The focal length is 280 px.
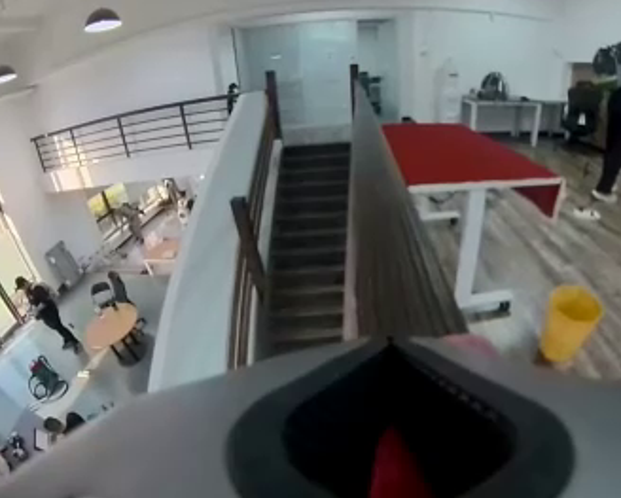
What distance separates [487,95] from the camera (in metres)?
2.826

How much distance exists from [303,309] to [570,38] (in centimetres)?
528.3

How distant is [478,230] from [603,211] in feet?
5.486

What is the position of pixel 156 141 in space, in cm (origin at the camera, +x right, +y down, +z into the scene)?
(-255.9, -163.2, 430.4)

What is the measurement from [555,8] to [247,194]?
5.136m

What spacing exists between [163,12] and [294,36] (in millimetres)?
2204

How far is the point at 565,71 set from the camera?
2.665 meters

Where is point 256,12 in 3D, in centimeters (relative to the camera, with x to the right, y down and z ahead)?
(-90.9, -314.7, 314.2)

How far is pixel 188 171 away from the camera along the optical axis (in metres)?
4.393

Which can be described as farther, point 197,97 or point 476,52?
point 197,97

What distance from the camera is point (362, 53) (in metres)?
4.786

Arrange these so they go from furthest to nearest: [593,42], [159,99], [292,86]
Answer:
1. [292,86]
2. [159,99]
3. [593,42]

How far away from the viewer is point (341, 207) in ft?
11.538

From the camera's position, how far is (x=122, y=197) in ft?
24.368

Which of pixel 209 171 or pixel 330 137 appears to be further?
pixel 330 137

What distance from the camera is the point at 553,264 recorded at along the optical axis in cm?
120.2

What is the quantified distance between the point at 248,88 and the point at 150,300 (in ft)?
13.915

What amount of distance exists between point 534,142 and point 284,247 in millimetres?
3651

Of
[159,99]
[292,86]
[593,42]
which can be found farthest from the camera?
[292,86]

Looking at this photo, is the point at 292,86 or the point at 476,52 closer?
the point at 476,52

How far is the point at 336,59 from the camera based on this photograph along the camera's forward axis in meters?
4.372

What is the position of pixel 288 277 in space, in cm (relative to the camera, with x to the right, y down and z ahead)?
(-24.7, 32.1, 329.3)

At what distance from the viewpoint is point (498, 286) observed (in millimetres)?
1199
